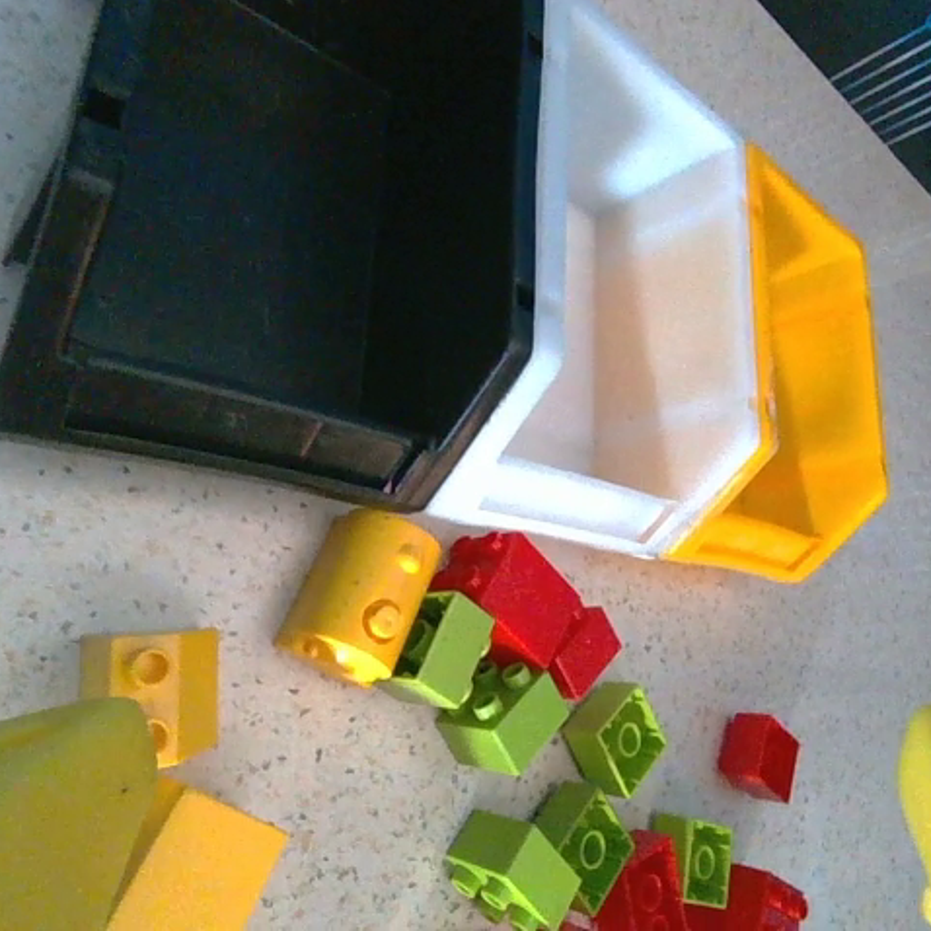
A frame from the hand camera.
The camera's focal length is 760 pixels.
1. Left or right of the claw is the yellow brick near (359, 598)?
left
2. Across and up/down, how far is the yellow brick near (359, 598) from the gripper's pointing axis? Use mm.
left by 48 mm, then down by 65 mm
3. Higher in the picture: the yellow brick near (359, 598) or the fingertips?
the yellow brick near (359, 598)
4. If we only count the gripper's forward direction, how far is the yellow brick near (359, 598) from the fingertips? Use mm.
113 mm
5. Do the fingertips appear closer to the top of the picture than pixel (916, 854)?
yes
